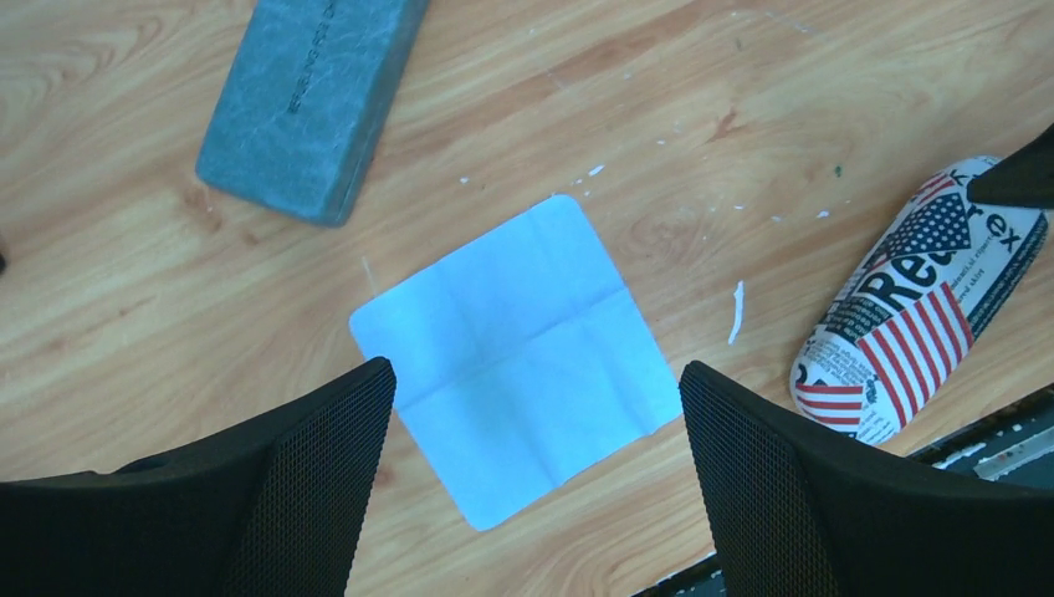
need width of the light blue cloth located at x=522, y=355 About 0.137 m, judging by the image.
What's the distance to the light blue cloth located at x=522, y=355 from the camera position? Close to 0.283 m.
